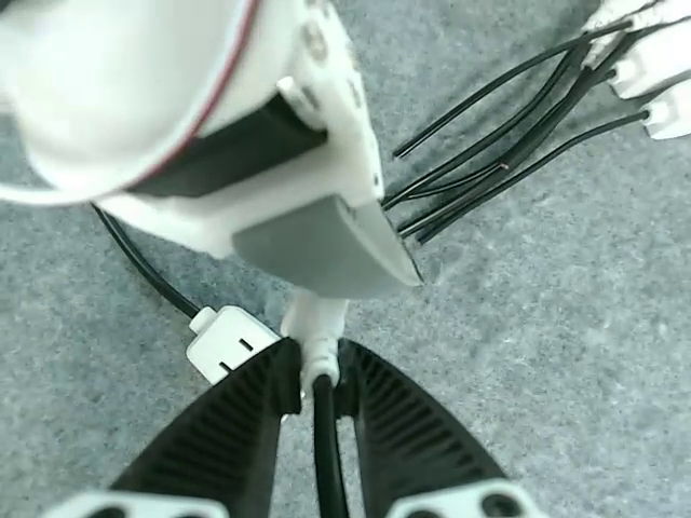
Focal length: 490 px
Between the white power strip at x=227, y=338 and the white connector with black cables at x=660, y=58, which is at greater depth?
My answer is the white connector with black cables.
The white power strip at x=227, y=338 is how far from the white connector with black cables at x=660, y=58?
Around 23.5 cm, point to point.
